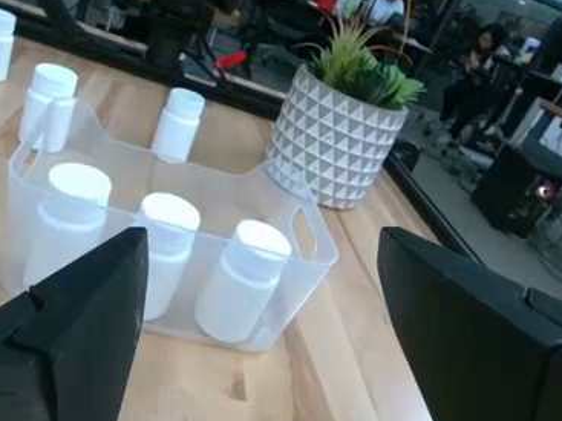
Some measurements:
Tell me the horizontal and vertical moves to align the end effector with the bottle seen at 242,283. [centimeters]
Answer:
Left: 0.2cm, down: 10.7cm
The bottle seen at 242,283 — how far ahead of the fingertips along the approach axis, in centimeters?
Answer:
15.2cm
